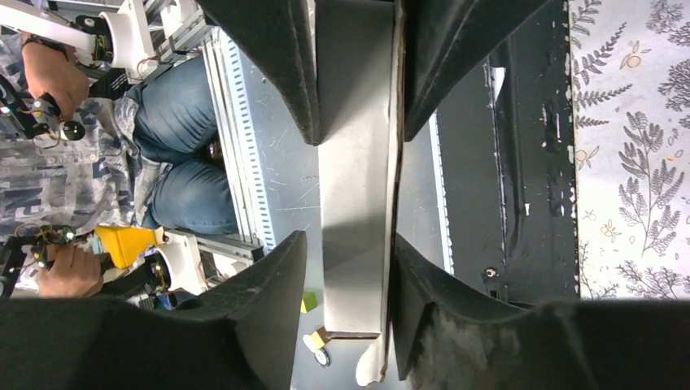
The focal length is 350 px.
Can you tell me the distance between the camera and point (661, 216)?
258 mm

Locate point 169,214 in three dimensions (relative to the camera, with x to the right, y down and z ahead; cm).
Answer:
(-47.8, 4.2, 93.7)

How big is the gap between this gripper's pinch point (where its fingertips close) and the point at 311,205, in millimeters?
390

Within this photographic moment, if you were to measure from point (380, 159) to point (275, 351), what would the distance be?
0.06m

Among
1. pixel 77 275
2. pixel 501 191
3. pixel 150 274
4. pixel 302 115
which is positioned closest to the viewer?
pixel 302 115

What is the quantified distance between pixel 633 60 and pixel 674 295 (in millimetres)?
178

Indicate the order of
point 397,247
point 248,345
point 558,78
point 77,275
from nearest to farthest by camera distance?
1. point 248,345
2. point 397,247
3. point 558,78
4. point 77,275

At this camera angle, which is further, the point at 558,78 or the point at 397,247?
the point at 558,78

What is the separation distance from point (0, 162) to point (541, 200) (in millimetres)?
1142

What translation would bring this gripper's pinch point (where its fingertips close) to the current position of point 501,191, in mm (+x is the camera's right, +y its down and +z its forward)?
(146, -26, 183)

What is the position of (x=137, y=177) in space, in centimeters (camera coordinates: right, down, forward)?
(-59.2, -6.0, 97.8)

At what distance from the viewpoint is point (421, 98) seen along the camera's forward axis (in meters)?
0.09

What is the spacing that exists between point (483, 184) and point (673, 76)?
15.4 cm

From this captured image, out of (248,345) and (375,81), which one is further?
(375,81)

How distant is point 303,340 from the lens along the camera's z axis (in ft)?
2.09

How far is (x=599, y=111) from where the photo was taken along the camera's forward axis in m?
0.27

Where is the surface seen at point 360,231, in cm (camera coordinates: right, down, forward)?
(0.4, 1.1, 12.0)

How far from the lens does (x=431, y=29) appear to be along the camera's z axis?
7.4 cm

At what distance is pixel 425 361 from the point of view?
0.07 m

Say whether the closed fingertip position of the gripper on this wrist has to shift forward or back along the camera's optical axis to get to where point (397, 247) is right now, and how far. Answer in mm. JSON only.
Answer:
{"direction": "back", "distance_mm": 27}

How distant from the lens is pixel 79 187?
3.118 feet

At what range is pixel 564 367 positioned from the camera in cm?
3.2

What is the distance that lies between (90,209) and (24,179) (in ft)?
0.52

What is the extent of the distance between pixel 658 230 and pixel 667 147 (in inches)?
2.44

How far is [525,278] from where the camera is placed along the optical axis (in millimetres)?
335

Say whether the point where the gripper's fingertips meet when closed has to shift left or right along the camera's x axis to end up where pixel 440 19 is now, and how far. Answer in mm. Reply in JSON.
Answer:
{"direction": "right", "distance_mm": 19}

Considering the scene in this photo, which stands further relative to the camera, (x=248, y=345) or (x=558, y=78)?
(x=558, y=78)
